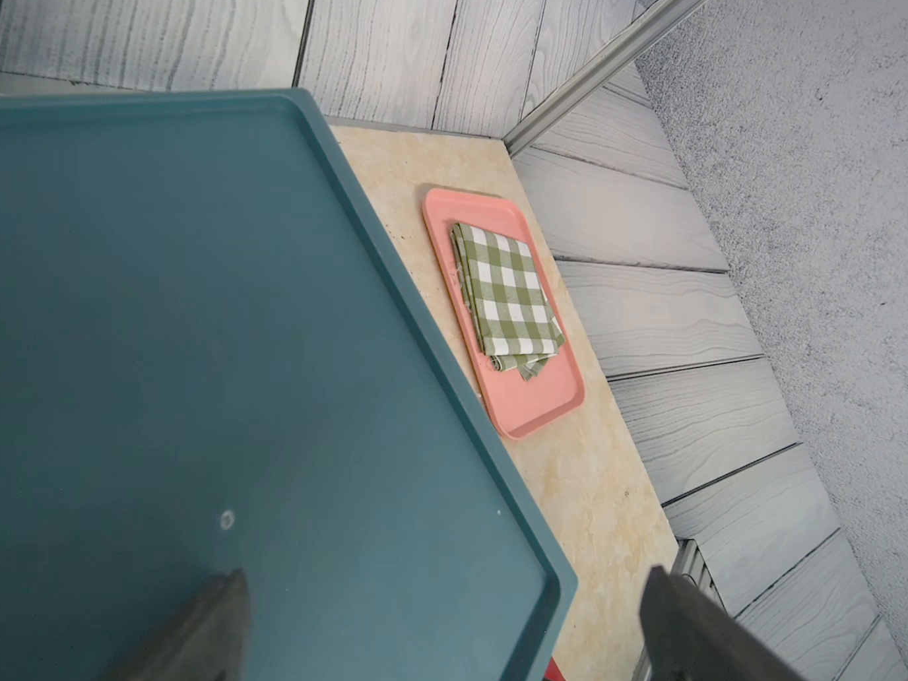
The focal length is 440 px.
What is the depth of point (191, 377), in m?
0.108
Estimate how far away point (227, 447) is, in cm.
10.8
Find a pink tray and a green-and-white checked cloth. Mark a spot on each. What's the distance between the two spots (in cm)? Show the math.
Pink tray: pixel (525, 405), depth ≈ 55.8 cm
Green-and-white checked cloth: pixel (512, 315), depth ≈ 57.5 cm
Offset across the image ≈ 10.8 cm
Depth offset = 57.5 - 55.8 = 1.7 cm
Total distance = sqrt(offset across the image^2 + depth offset^2) = sqrt(10.8^2 + 1.7^2) = 10.9 cm
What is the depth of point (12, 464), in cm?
8.3
